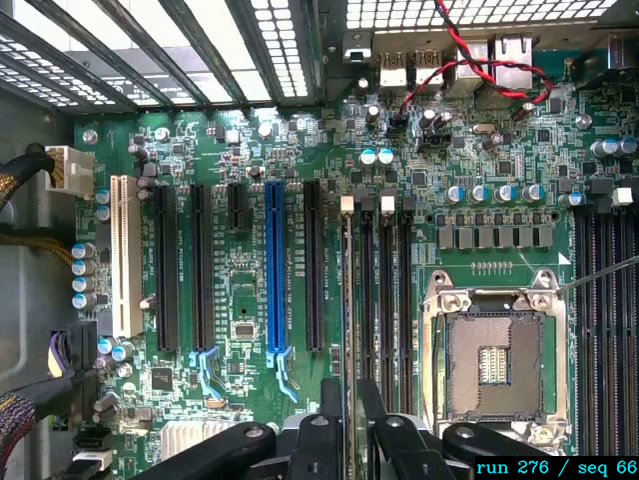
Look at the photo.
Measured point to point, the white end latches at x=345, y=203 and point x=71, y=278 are 6 inches apart.
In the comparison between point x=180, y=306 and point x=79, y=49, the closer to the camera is point x=79, y=49.
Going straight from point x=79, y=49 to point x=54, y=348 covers 5 inches.
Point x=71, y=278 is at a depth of 9 inches.
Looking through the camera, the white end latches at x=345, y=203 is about 8 inches away.
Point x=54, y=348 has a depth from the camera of 7 inches.
